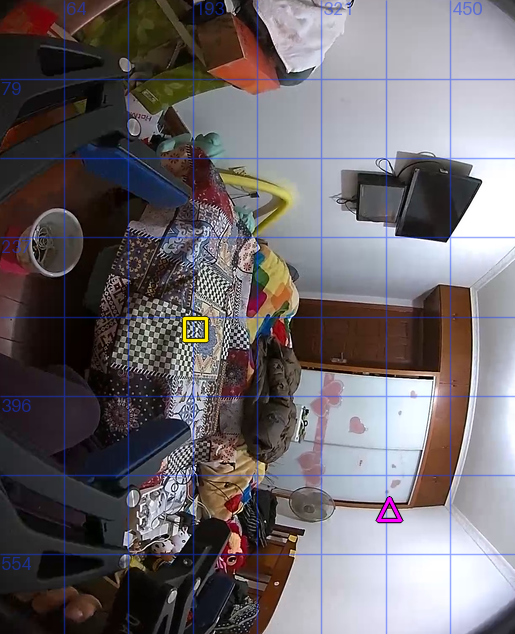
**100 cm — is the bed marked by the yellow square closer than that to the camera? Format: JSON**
{"answer": true}

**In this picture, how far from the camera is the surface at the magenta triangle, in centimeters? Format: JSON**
{"answer_cm": 196.1}

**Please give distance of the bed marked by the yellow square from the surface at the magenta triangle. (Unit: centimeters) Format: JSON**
{"answer_cm": 289.0}

